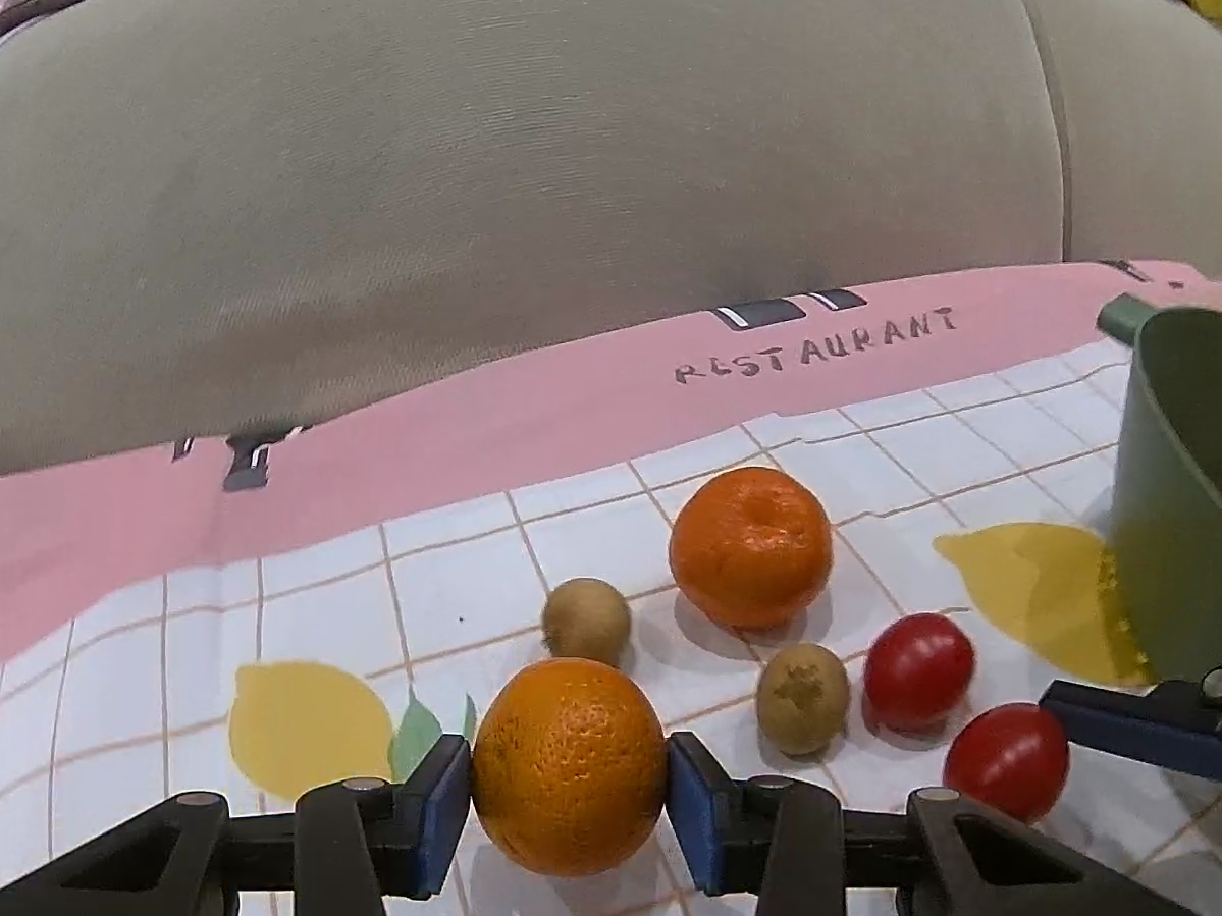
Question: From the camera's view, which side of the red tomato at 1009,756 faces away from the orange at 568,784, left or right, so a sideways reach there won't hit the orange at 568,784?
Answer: right

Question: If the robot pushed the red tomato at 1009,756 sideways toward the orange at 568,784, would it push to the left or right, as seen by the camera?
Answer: left

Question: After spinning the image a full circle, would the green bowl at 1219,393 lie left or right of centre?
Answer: right

